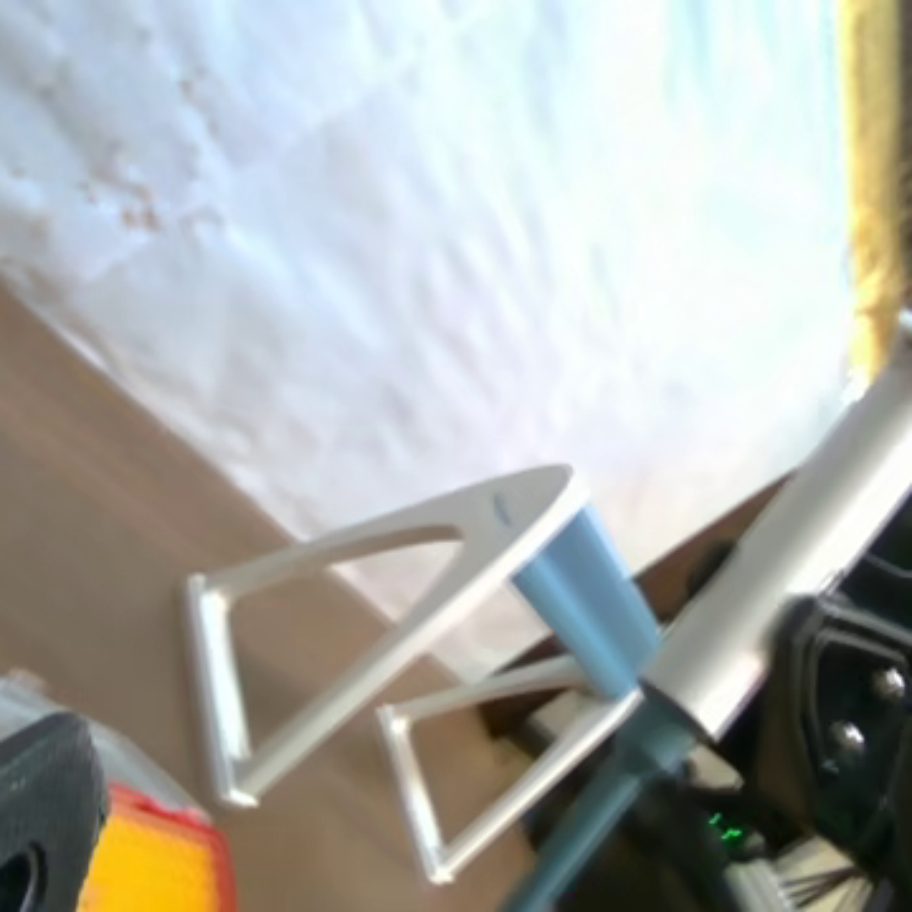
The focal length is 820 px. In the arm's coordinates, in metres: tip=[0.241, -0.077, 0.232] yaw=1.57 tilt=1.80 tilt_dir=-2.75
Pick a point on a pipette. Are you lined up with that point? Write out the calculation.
Pipette: pixel (814, 571)
Where the gripper would land if lowered straight down: left of the picture
Error right in the picture ≈ 0.041 m
Error up in the picture ≈ 0.140 m
Picture right, in the arm's axes = (cos(yaw), sin(yaw)) = (cos(1.57), sin(1.57)) = (0.001, 1.000)
Picture up, in the arm's axes = (-sin(yaw), cos(yaw)) = (-1.000, 0.001)
Move = error right × picture right + error up × picture up = 0.041 × (0.001, 1.000) + 0.140 × (-1.000, 0.001) = (-0.140, 0.041) m
Goal = tip + move = (0.241, -0.077) + (-0.140, 0.041) = (0.101, -0.036) m
Distance to move = √((-0.140)² + 0.041²) = 0.146 m
Lined up (within 0.02 m)? 0.146 ≥ 0.02, so no
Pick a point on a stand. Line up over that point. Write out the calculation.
Stand: pixel (406, 621)
Where the gripper would land if lowered straight down: left of the picture
Error right in the picture ≈ 0.023 m
Error up in the picture ≈ 0.391 m
Picture right, in the arm's axes = (cos(yaw), sin(yaw)) = (cos(1.57), sin(1.57)) = (0.001, 1.000)
Picture up, in the arm's axes = (-sin(yaw), cos(yaw)) = (-1.000, 0.001)
Move = error right × picture right + error up × picture up = 0.023 × (0.001, 1.000) + 0.391 × (-1.000, 0.001) = (-0.391, 0.023) m
Goal = tip + move = (0.241, -0.077) + (-0.391, 0.023) = (-0.150, -0.054) m
Distance to move = √((-0.391)² + 0.023²) = 0.392 m
Lined up to begin with (within 0.02 m)? 0.392 ≥ 0.02, so no
